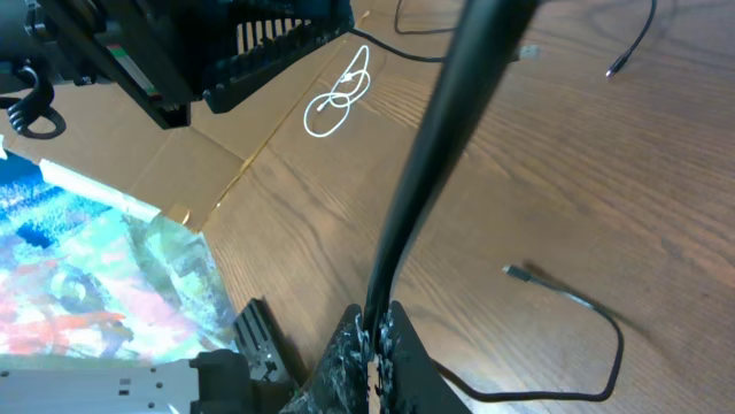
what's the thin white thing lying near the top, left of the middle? a loosely coiled white cable
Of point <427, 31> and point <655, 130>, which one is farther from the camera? point <427, 31>
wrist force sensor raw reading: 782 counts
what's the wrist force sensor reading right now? 782 counts
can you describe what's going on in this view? a gripper's camera looks down at a brown wood-grain surface with a few black cables and a coiled white one lying on it. black robot parts show at the upper left and along the bottom, and a dark rod-like shape runs down through the middle. on the left there's a colourful painted-looking sheet and some brown cardboard-like material.
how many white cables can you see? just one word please one
